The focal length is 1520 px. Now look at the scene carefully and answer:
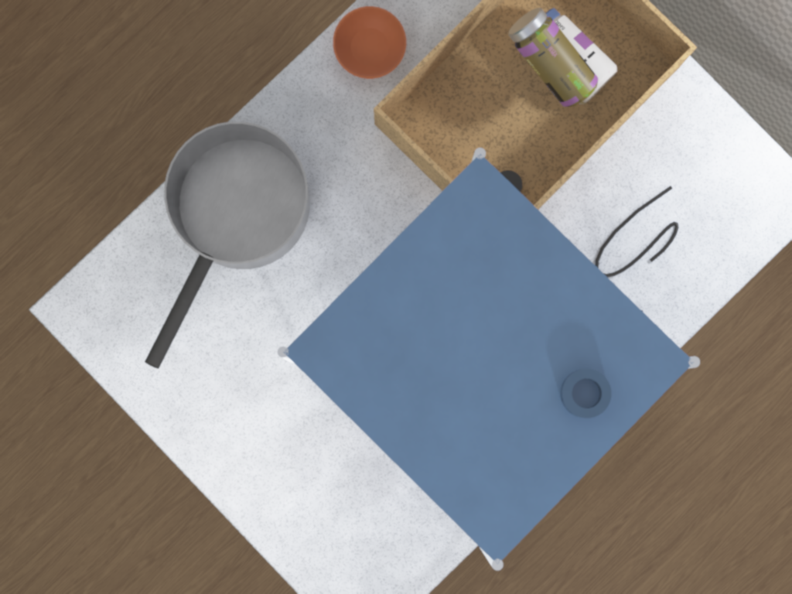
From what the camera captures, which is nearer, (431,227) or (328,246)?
(431,227)

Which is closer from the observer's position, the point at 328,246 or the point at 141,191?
the point at 328,246

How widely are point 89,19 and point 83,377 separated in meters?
0.749

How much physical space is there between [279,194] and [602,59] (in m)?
0.506

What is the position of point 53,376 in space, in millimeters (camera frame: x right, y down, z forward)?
(-706, 164, 3125)

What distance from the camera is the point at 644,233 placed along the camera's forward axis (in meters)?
2.221

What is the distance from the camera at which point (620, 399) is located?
164.3 cm

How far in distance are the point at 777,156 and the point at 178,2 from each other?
145.5 centimetres

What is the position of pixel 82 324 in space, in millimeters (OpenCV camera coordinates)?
(-457, 40, 2208)

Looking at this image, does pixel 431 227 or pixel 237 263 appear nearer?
pixel 431 227

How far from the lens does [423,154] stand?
6.912 feet

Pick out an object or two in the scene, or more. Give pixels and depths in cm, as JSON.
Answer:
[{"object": "bowl", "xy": [369, 42], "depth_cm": 223.6}, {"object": "pot", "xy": [231, 207], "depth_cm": 221.7}]

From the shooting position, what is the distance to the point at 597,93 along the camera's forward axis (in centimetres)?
223.2

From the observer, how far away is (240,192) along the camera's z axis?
2.219m

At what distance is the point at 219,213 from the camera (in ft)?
7.271

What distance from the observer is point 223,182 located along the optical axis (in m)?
2.220

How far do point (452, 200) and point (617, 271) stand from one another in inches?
24.23

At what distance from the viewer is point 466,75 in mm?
2234
